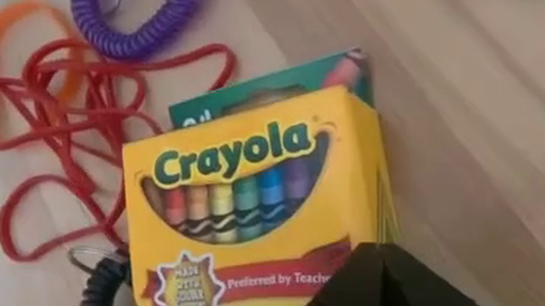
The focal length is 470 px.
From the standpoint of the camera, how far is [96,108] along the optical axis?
0.19 m

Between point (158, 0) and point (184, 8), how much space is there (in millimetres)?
18

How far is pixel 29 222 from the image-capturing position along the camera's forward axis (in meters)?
0.20

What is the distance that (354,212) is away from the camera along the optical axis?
0.11 meters

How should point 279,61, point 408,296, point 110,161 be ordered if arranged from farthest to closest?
point 110,161 > point 279,61 > point 408,296

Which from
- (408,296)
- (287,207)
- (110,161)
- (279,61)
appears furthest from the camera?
(110,161)

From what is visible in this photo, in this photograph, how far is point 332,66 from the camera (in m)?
0.15

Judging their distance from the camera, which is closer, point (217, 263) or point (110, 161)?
point (217, 263)

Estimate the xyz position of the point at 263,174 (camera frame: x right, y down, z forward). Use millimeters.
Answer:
(-2, 5, 120)

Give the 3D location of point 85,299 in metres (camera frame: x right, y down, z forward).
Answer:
(-0.064, 0.051, 0.171)

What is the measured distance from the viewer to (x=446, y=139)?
130 mm

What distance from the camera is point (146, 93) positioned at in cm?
18.3

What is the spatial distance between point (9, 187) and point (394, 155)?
0.527ft

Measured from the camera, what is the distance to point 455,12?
13.5 cm

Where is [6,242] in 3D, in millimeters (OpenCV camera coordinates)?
(-105, 36, 204)

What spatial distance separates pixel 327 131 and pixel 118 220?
0.10 meters

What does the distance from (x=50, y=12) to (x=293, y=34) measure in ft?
0.38

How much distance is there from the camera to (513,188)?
119mm

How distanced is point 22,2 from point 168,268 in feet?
0.51

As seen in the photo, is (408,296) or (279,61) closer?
(408,296)

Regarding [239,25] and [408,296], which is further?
[239,25]

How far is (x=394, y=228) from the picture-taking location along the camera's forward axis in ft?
0.42
